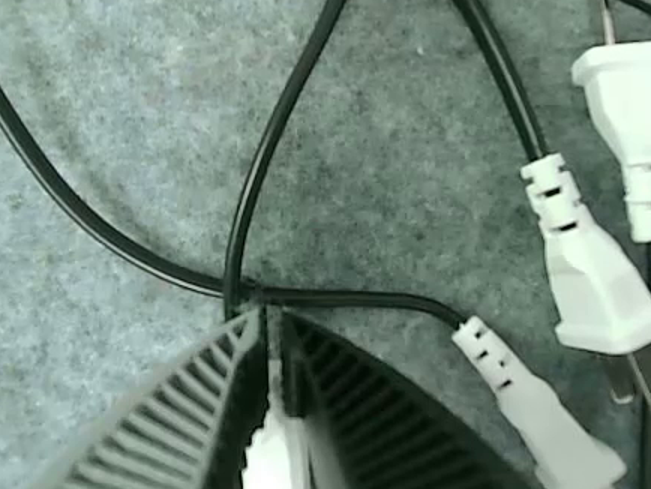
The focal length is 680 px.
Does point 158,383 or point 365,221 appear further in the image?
point 365,221

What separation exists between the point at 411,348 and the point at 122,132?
0.238ft

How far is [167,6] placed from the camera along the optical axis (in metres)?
0.132

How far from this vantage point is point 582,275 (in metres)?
0.123

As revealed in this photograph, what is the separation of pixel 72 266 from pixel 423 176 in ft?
0.240

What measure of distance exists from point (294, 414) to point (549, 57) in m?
0.082

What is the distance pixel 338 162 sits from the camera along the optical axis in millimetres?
134

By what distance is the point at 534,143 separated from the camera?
12.8 centimetres

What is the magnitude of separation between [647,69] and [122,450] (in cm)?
10.4

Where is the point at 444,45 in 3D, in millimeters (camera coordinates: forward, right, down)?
(131, 23, -39)

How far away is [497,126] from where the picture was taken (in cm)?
13.2

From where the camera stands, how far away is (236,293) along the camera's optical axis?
0.446ft

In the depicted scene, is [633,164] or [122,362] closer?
[633,164]

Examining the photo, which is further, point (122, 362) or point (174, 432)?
point (122, 362)

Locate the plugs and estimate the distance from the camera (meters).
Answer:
[608, 294], 0.121 meters

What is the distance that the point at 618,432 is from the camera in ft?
0.458

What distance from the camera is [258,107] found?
0.438ft

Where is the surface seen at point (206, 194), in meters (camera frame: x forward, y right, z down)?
(0.136, -0.024, -0.010)
